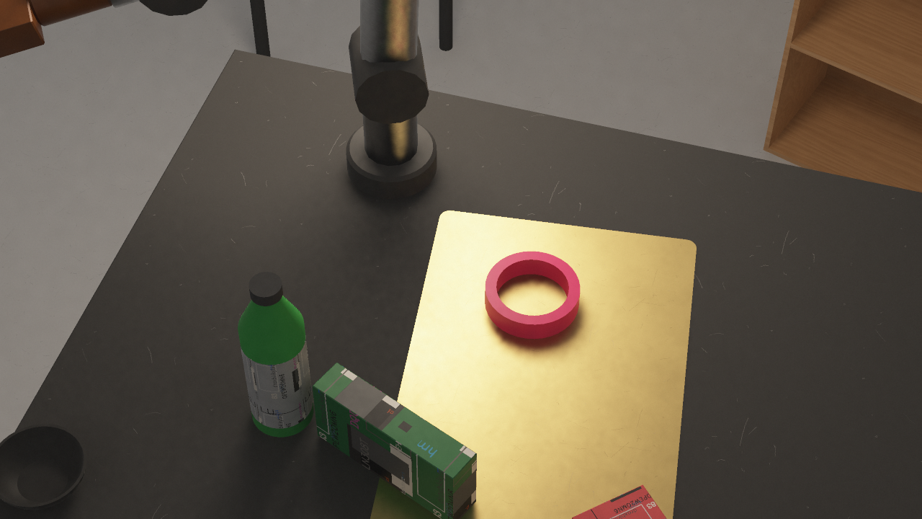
Which is the far one, the spot at pixel x=917, y=91 or the bottle at x=275, y=359?
=> The spot at pixel x=917, y=91
I'd like the distance from the camera to the box at x=395, y=443. Report lengths in m.
=> 1.5 meters
What distance separates the spot at pixel x=613, y=460 from the camera, in m?
=> 1.6 meters
The spot at pixel x=168, y=158: how much farther than the spot at pixel x=354, y=459, in m?
=> 1.6 meters
Tell me the distance from the viewpoint to the spot at pixel x=312, y=411. Report lengths in m.
=> 1.6 meters
